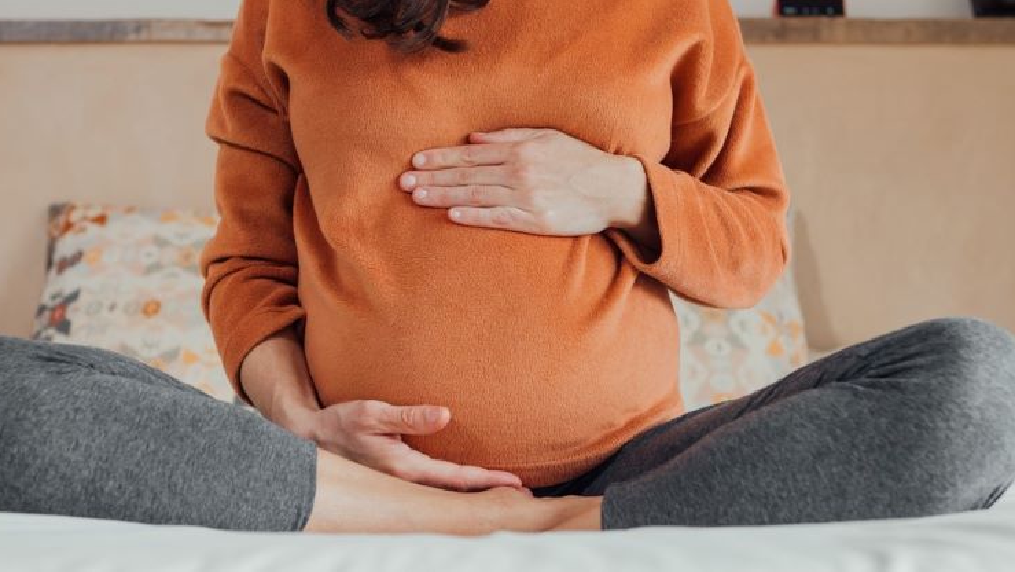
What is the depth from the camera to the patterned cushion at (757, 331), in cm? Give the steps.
Edge pixels: (792, 215), (685, 410)
Physical span across the view ≈ 35.1 cm
Apparent span = √((792 - 685)² + (410 - 215)²) = 222 px
Focal length ≈ 1310 px
Depth = focal length · physical span / apparent span = 1310 · 35.1 / 222 = 207.1 cm
